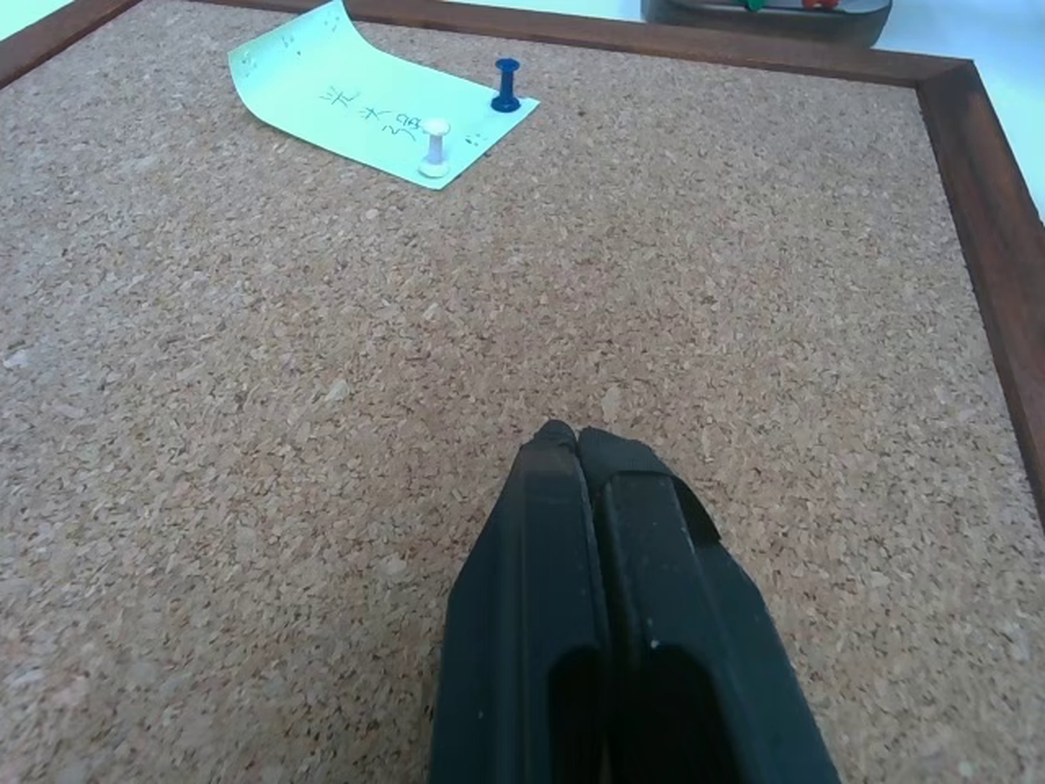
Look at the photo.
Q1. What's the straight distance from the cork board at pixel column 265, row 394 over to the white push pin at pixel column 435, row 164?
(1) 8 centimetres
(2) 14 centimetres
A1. 1

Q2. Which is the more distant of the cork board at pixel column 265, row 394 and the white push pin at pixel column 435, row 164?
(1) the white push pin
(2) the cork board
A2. 1

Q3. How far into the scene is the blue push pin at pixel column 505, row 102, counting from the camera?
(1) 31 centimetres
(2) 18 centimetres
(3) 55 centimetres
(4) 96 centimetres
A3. 2

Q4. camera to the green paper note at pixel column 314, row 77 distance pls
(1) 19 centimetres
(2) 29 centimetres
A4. 1

